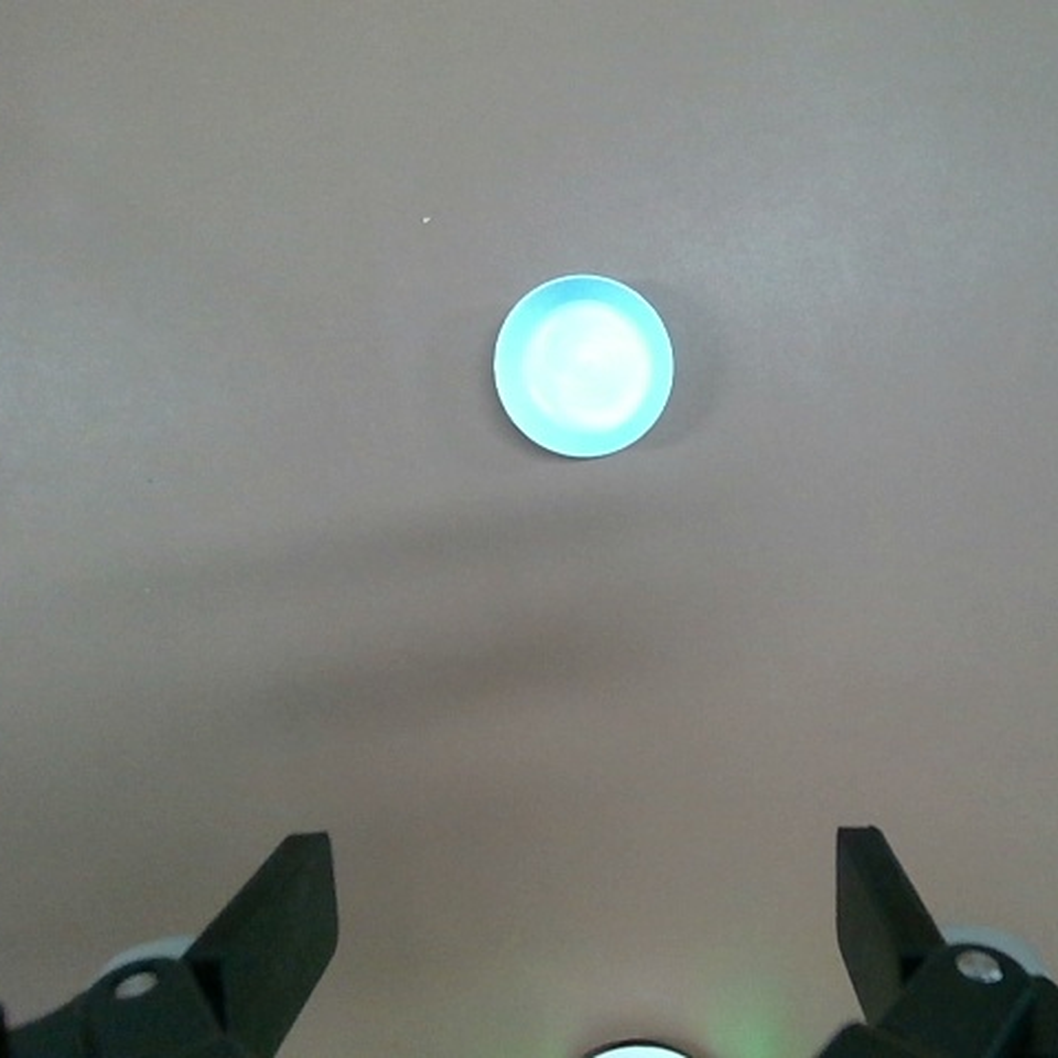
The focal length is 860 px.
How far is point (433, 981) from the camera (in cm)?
69.4
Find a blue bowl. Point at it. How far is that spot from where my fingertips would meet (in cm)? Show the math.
Where the fingertips would meet: at (586, 843), depth: about 16.4 cm
Blue bowl: at (585, 369), depth: about 60.4 cm
Ahead = object depth - fingertip depth = 60.4 - 16.4 = 44.0 cm
Right of the fingertips: about -3.0 cm
Down from the fingertips: about -17.5 cm
Total distance = sqrt(ahead^2 + right^2 + down^2) = sqrt(44.0^2 + (-3.0)^2 + (-17.5)^2) = 47.4 cm
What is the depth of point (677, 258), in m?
0.595
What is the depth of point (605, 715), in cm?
65.4
